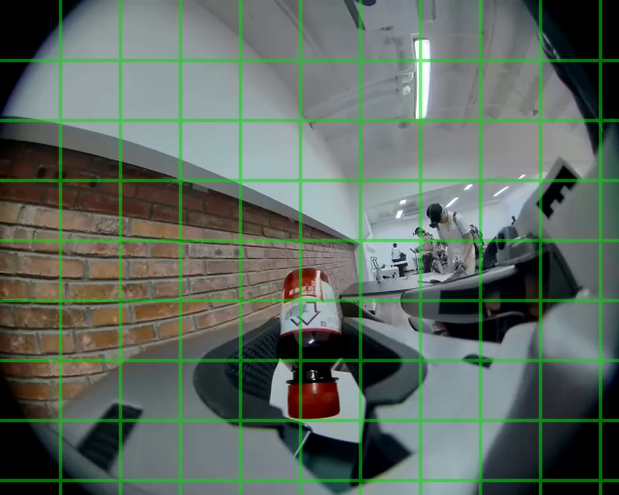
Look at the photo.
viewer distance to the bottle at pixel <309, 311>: 0.101m
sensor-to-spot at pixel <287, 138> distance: 0.912m
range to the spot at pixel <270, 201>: 0.671m
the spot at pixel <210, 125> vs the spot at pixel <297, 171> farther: the spot at pixel <297, 171>
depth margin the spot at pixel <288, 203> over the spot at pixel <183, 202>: 0.359m
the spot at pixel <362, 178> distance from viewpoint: 2.862m
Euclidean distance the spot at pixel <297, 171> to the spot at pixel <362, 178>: 2.473m
